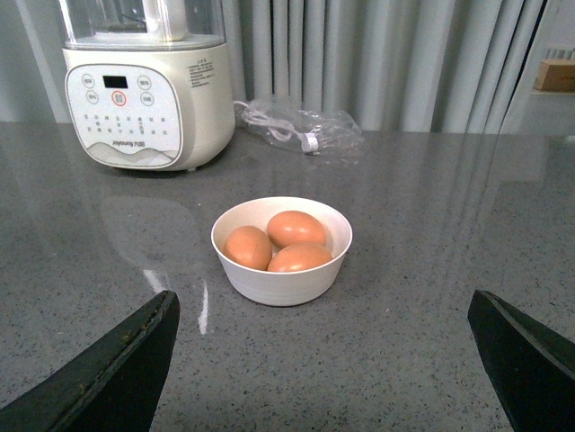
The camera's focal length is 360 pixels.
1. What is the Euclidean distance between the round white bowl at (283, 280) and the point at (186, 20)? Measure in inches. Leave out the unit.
14.2
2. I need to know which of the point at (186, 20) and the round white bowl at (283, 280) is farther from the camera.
point at (186, 20)
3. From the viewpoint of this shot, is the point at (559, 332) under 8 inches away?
No
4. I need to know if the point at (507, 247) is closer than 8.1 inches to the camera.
No
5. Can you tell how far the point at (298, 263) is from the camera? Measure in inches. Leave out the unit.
10.7
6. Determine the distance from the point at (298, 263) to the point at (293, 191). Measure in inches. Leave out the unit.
8.6
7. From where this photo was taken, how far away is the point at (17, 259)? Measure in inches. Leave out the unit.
13.6
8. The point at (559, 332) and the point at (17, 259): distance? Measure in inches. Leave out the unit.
18.8
